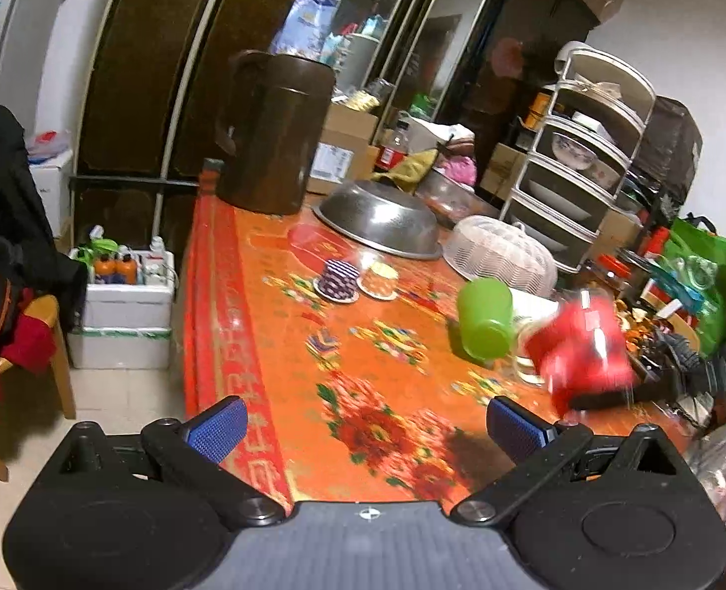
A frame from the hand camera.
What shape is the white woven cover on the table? A rounded dome
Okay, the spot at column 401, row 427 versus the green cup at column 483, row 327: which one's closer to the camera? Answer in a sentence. It looks like the spot at column 401, row 427 is nearer.
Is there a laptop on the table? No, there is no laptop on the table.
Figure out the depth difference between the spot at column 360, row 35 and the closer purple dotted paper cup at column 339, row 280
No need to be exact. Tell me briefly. 617 mm behind.
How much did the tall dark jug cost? Can't tell from the photo
